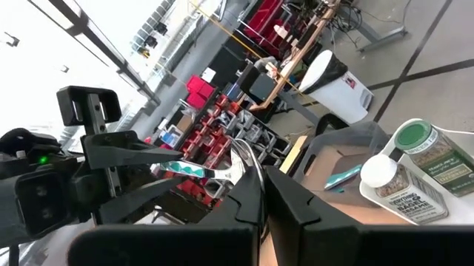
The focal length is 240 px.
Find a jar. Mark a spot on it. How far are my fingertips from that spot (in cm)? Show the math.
Where the fingertips would meet: at (261, 175), depth ≈ 10.9 cm
Jar: at (435, 154), depth ≈ 28.0 cm
Ahead = object depth - fingertip depth = 28.0 - 10.9 = 17.1 cm
Right of the fingertips ≈ 22.2 cm
Down from the fingertips ≈ 0.4 cm
Straight-line distance = √(ahead² + right² + down²) = √(17.1² + 22.2² + 0.4²) = 28.0 cm
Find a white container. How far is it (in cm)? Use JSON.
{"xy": [460, 205], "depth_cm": 30.3}
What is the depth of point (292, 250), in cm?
6.7
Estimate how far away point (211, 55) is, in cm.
448.8
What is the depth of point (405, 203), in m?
0.307
